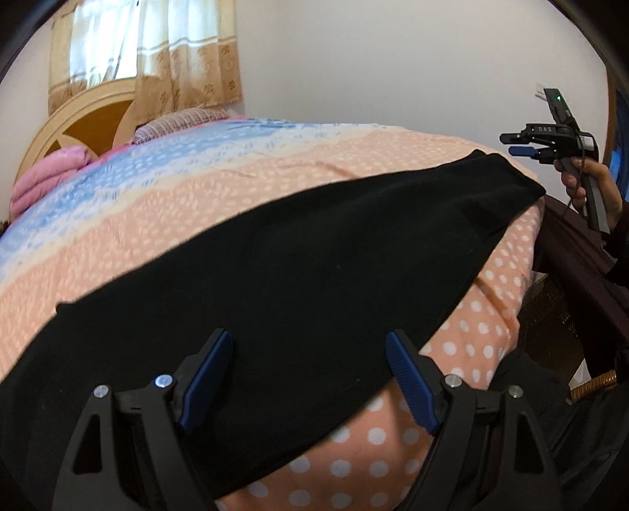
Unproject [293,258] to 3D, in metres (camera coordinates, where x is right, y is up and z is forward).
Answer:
(-0.009, 0.007, 0.158)

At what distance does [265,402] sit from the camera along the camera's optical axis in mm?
100

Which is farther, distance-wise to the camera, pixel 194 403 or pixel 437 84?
pixel 437 84

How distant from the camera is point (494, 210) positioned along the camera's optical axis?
0.214 metres

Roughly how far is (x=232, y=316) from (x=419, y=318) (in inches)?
4.41

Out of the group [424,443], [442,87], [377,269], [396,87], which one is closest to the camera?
[424,443]

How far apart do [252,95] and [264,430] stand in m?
2.231

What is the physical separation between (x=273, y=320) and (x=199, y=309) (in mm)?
46

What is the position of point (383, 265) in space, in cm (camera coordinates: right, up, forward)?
(5.2, 0.2, 15.8)

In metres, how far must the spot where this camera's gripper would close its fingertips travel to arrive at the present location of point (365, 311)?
0.035

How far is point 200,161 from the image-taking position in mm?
450

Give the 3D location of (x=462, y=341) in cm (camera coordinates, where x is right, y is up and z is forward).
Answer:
(10.3, -4.9, 13.2)

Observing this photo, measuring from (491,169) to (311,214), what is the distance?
32.2 cm

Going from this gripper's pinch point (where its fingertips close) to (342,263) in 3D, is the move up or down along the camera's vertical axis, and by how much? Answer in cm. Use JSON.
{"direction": "up", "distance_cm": 3.8}

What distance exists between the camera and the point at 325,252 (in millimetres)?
161

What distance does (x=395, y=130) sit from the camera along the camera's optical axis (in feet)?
1.793

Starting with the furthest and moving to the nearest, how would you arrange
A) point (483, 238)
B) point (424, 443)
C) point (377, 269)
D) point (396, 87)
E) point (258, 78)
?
point (258, 78)
point (396, 87)
point (483, 238)
point (377, 269)
point (424, 443)

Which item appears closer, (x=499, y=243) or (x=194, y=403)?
(x=194, y=403)

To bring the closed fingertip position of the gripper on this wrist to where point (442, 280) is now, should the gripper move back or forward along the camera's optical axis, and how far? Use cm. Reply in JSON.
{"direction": "forward", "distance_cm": 2.5}

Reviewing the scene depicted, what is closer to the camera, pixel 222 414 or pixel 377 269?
pixel 222 414

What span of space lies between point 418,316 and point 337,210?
10.6cm

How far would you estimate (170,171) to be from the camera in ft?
1.367

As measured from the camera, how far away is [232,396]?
100mm

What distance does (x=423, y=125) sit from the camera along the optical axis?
104.9cm

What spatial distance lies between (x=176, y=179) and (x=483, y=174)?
1.672ft

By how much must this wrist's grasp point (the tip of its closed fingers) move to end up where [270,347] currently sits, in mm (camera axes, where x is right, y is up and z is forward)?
(-19, -6, -12)

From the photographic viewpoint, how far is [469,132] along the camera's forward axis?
870 millimetres
